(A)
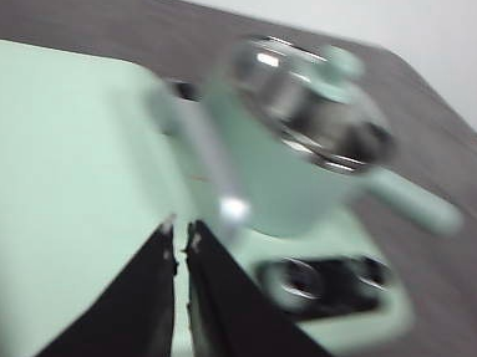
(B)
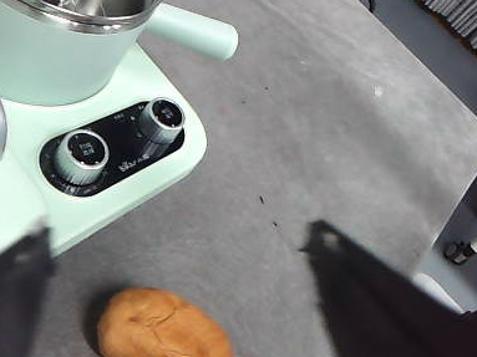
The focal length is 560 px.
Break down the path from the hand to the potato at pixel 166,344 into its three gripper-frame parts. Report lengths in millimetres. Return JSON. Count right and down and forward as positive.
{"right_mm": -10, "down_mm": 191, "forward_mm": 171}
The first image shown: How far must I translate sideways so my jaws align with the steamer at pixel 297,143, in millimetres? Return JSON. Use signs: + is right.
{"right_mm": 79}
